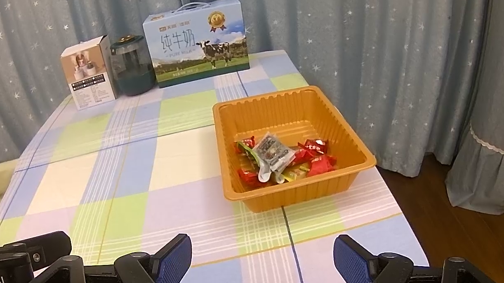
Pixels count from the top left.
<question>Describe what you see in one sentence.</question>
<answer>An orange tray holding a small pile of wrapped items sits on a table with a pastel checked cover, with boxes and a dark container at the back and curtains behind.</answer>
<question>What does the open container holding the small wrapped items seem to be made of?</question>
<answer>It looks like it's made of plastic.</answer>
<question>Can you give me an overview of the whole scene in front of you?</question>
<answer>I'm looking at a table covered with a pastel checked cloth, with an orange tray of small, mostly red wrapped items on it. At the back of the table are a large box with a cow picture, a smaller box and a dark container. Grey-blue curtains with a star pattern hang behind the table, and parts of my gripper show along the bottom of the view.</answer>
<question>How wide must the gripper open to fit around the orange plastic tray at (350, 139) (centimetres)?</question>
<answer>21.4 centimetres.</answer>
